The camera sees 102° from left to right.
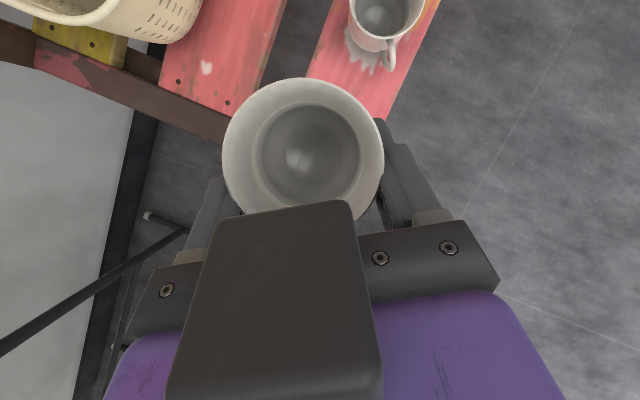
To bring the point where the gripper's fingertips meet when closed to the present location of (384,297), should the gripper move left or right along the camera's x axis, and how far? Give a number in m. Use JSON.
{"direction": "right", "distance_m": 0.022}

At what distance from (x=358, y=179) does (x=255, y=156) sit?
0.06 metres

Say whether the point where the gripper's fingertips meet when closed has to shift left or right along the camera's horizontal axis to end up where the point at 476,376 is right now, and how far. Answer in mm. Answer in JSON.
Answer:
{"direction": "right", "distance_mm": 35}

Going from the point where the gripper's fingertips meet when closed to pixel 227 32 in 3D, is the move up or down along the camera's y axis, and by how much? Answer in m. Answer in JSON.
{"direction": "up", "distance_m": 0.169}

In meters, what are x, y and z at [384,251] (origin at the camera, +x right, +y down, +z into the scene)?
(0.017, 0.014, 0.070)

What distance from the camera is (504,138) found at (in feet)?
2.52

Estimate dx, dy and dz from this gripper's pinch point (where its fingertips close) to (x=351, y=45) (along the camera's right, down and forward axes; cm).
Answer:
(4.3, -15.3, 14.9)

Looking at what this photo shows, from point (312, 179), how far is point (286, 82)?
0.08m

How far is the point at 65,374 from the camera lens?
86.7 centimetres

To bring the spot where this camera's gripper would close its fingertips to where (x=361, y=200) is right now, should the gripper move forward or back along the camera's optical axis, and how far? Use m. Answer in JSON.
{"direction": "back", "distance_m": 0.039}

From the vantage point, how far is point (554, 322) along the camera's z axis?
0.91 m

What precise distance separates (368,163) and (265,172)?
2.74 inches

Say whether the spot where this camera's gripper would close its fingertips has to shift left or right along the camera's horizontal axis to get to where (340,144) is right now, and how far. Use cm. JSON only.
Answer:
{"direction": "right", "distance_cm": 1.9}

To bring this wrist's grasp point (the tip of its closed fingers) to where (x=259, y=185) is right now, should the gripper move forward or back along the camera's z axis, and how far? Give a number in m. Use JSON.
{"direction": "back", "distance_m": 0.020}

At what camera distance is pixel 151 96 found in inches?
12.93

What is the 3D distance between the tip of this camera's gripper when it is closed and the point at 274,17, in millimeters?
238

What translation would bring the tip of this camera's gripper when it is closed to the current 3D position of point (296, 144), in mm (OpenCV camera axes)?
(-9, -7, 12)

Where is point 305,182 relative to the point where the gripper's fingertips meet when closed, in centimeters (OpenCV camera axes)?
(-0.3, 1.7, 1.6)

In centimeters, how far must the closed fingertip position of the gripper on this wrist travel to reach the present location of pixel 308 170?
1.8

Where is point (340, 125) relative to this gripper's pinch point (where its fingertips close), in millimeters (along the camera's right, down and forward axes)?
(19, -16, 2)
